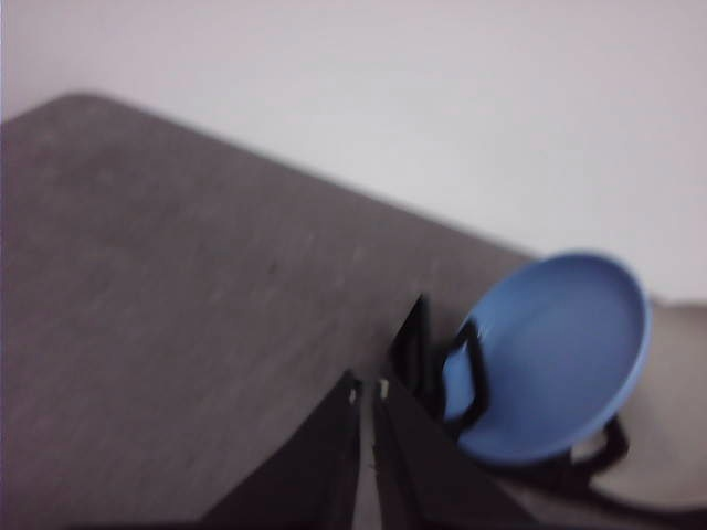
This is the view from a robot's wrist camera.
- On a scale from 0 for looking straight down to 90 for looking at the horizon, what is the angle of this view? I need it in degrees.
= 58
